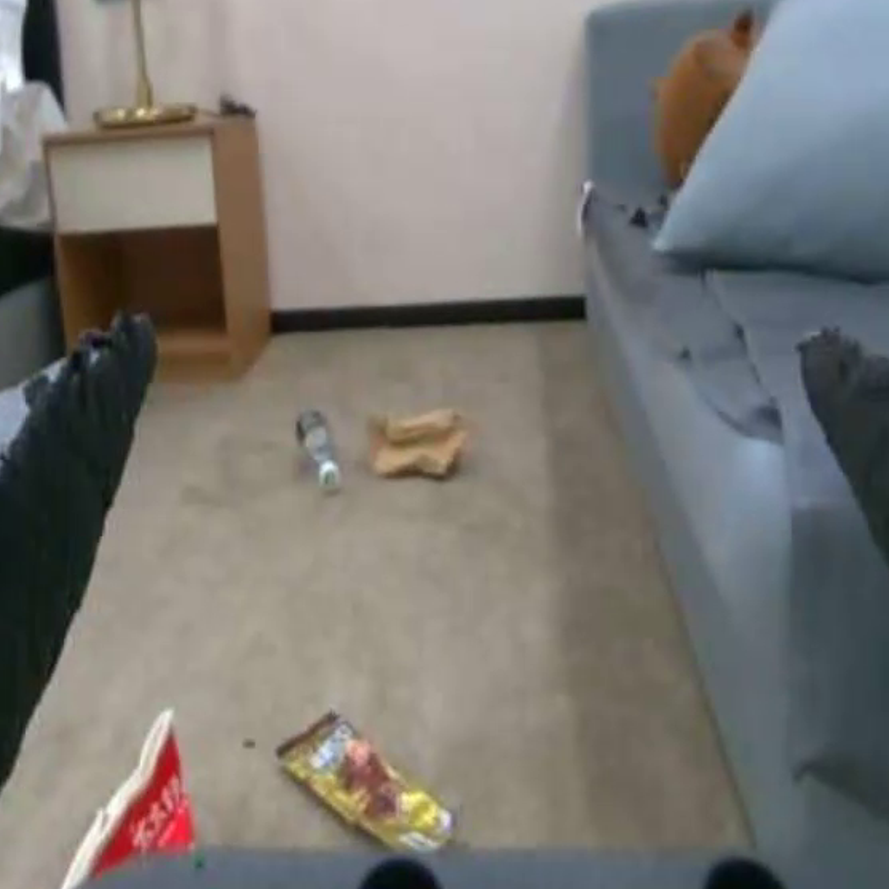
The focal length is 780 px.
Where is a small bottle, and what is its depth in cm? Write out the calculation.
Position in the image: (315, 438)
Edges: (306, 410), (329, 492)
Apparent size = √((329 - 306)² + (492 - 410)²) = 85 px
Actual size ≈ 13.8 cm
Depth = focal length · actual size / apparent size = 780 · 13.8 / 85 = 126.6 cm
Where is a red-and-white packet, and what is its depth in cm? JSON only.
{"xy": [146, 821], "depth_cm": 65.4}
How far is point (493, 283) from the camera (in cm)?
198.9
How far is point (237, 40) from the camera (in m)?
1.954
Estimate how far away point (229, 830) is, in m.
0.715
